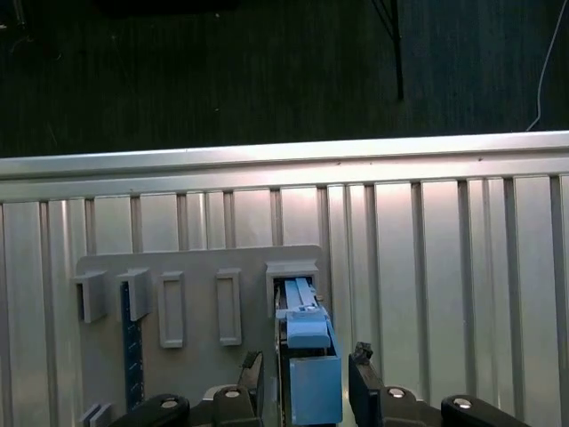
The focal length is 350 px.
Estimate the camera's range to pixel (227, 127). I need it in inches. Leave out the unit. 43.8
Say whether the holder plate at (196, 268) sits closer to the lens than pixel (508, 101) does. yep
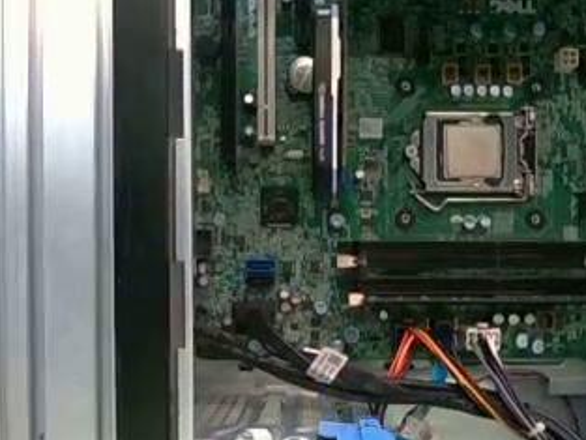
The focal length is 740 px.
Estimate the camera's range to pixel (251, 60). I need it in inches. Leave out the unit. 16.8
Say whether pixel (577, 8) sits closer to the lens than pixel (145, 366) does. nope
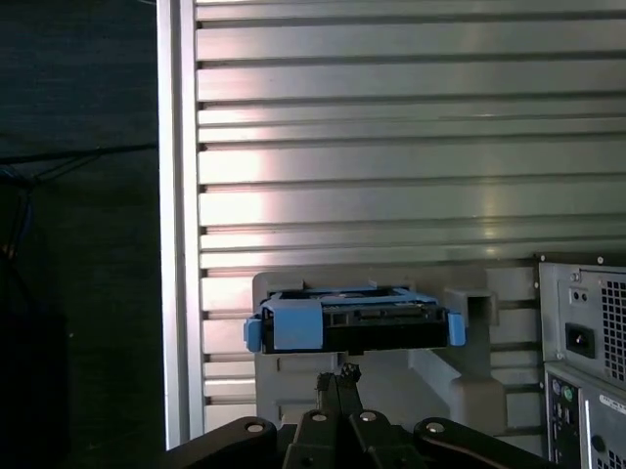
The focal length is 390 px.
Estimate the camera's range to the blue carrier at (293, 325). I need it in inches. Leave out the unit. 8.1
Say whether pixel (451, 86) sits closer to the lens than pixel (81, 310) does. yep
